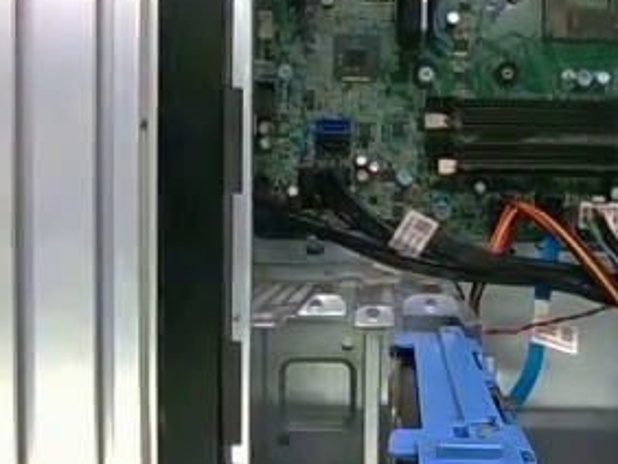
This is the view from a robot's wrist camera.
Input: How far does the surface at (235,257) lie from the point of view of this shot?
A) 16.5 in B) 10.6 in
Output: B
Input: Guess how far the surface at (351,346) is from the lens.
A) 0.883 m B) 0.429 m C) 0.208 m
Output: B
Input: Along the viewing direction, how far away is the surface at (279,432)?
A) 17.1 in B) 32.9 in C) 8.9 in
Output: A
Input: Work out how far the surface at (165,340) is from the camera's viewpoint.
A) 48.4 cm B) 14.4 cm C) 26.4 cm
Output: C
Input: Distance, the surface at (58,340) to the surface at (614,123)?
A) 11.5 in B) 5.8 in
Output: A
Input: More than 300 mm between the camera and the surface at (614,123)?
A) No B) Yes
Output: B
